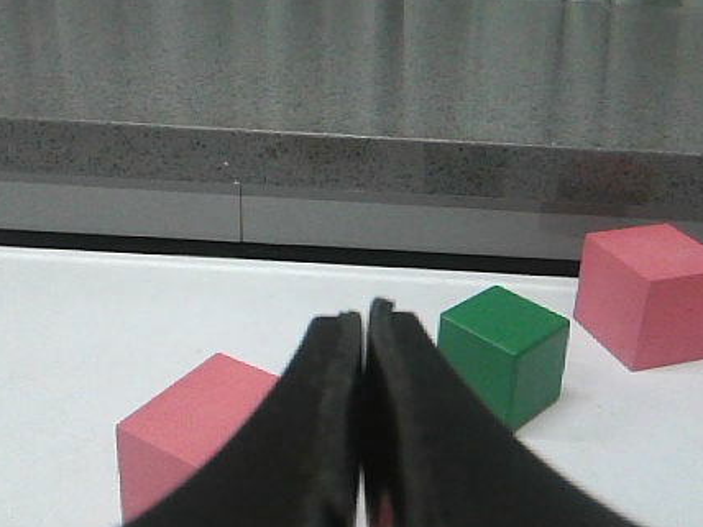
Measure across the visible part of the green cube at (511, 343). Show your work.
True size: about 6.9 cm
Endpoints: (471, 297), (558, 398)
Size in pixels = sqrt((558 - 471)^2 + (398 - 297)^2) = 133 px
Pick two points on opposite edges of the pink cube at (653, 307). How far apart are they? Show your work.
True size: about 9.2 cm
Endpoints: (646, 368), (664, 223)
Size in pixels = sqrt((664 - 646)^2 + (368 - 223)^2) = 146 px
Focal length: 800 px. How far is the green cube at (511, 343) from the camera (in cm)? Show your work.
Distance from the camera = focal length * true size / size in pixels = 800 * 6.9 / 133 = 41.5 cm
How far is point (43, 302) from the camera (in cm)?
50.6
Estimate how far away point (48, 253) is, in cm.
56.4
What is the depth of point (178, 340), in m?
0.47
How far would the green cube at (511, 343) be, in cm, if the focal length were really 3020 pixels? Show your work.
Distance from the camera = focal length * true size / size in pixels = 3020 * 6.9 / 133 = 156.7 cm
